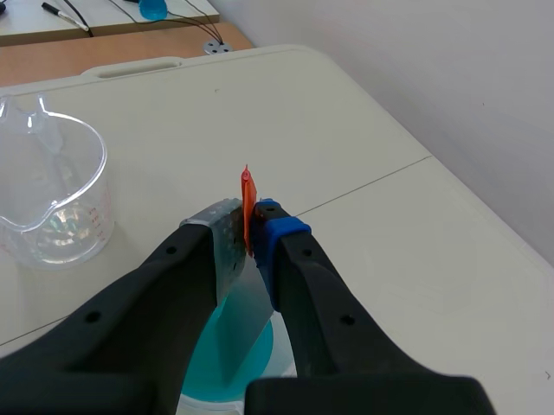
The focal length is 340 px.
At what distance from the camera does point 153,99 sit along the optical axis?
0.386 meters

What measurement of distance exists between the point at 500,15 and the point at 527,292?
1.128 feet

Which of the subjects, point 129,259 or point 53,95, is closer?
point 129,259

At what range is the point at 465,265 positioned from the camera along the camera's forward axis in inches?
13.21

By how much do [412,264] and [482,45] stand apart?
0.338 m

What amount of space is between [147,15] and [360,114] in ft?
2.325

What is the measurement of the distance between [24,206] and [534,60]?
22.61 inches

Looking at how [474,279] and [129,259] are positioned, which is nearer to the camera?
[129,259]

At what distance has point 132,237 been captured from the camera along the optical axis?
0.286 m

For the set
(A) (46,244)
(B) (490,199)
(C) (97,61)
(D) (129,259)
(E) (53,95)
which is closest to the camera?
(A) (46,244)

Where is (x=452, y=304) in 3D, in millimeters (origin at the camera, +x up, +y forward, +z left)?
(-91, 307, -156)

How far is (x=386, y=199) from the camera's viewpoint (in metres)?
0.367

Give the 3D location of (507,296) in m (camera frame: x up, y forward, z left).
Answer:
(-0.088, 0.324, -0.218)

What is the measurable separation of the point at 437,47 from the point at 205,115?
0.368 m

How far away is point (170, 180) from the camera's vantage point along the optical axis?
328 mm

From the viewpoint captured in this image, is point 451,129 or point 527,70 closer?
point 527,70

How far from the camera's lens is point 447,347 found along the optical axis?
0.927ft

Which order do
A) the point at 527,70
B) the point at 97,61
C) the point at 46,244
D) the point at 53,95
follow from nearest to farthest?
the point at 46,244
the point at 53,95
the point at 527,70
the point at 97,61

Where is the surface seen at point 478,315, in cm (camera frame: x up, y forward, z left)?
(-10.1, 30.6, -17.9)

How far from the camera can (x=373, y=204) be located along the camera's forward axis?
359 mm

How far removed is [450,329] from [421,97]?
0.399 meters

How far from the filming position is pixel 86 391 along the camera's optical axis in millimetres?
41

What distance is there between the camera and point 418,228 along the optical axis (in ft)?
1.153
